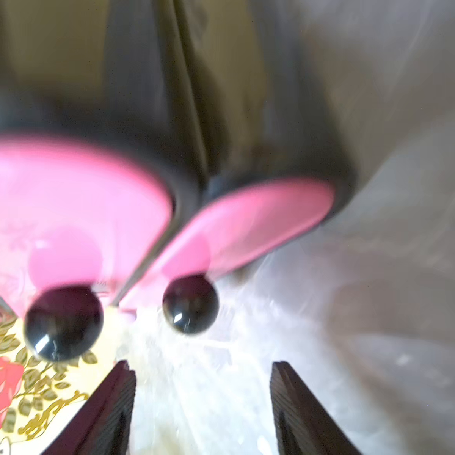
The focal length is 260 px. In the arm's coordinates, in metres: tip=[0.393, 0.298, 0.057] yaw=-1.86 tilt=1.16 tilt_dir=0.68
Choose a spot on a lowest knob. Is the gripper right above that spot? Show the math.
Lowest knob: pixel (190, 304)
Going straight down, the gripper lands at: (294, 351)
Offset right in the picture ≈ -0.031 m
Offset up in the picture ≈ 0.018 m
Picture right, in the arm's axes = (cos(yaw), sin(yaw)) = (cos(-1.86), sin(-1.86)) = (-0.285, -0.958)
Picture up, in the arm's axes = (-sin(yaw), cos(yaw)) = (0.958, -0.285)
Move = offset right × picture right + offset up × picture up = -0.031 × (-0.285, -0.958) + 0.018 × (0.958, -0.285) = (0.026, 0.025) m
New position = tip + move = (0.393, 0.298) + (0.026, 0.025) = (0.419, 0.323) m
Length of the move = √(0.026² + 0.025²) = 0.036 m
Lined up (within 0.02 m)? 0.036 ≥ 0.02, so no
